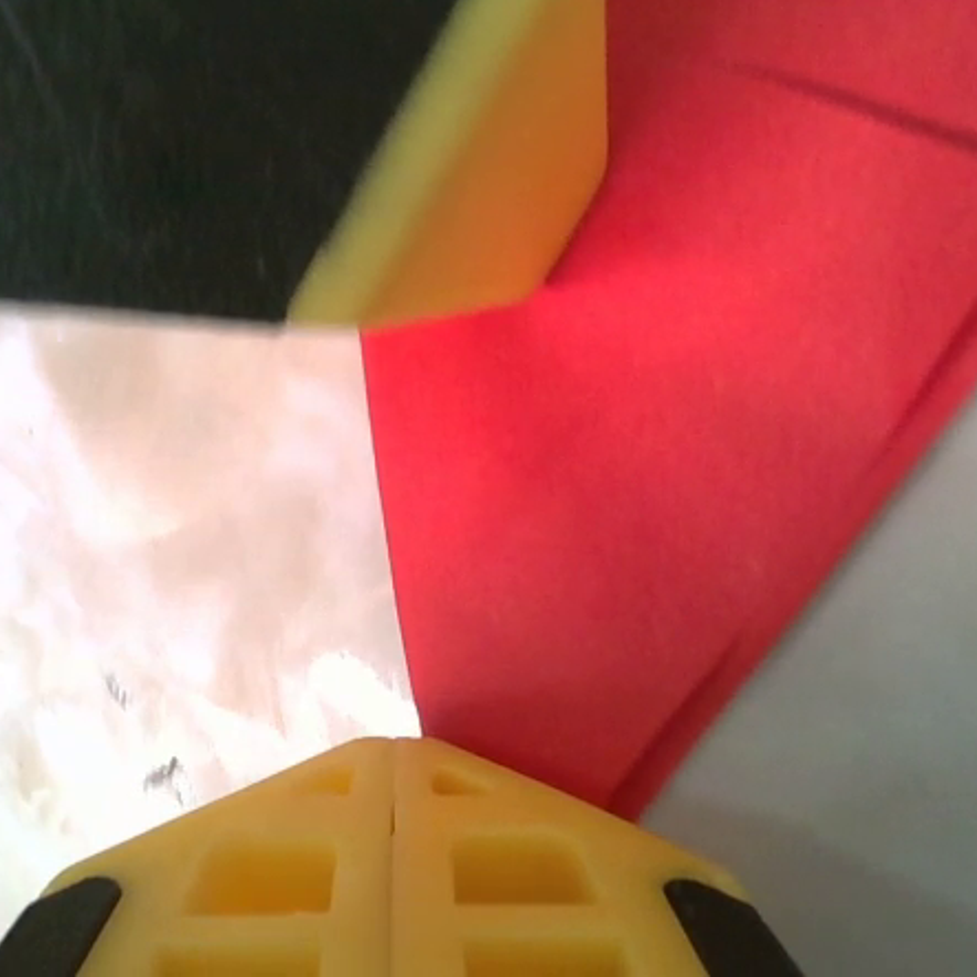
The side-to-side move that centers the gripper on the red sheet at [636, 459] is 1in right.
In camera coordinates, the red sheet at [636, 459] has a depth of 3in.
